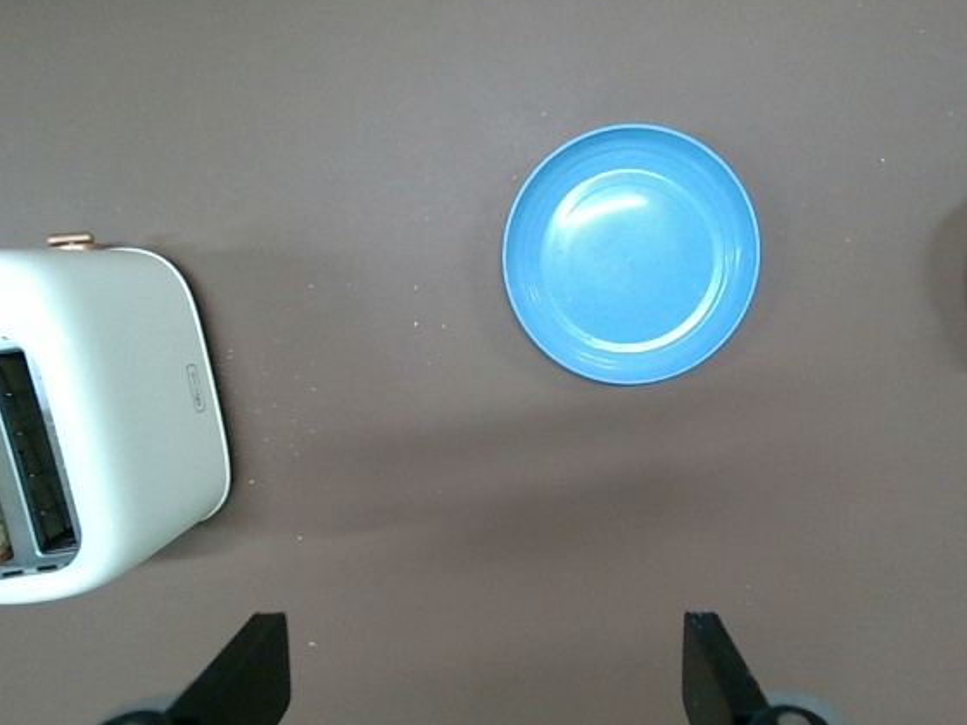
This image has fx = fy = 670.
How far are you from the blue plate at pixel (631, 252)? Measure from the fingertips. Give it in cm. Number only.
40.9
Along the approach direction, how far is the toaster past the fingertips? Give it in cm. Number only.
24.5
The toaster is on the left or the right of the end effector?
left
Up or down in my own frame, to aim at the toaster?
up
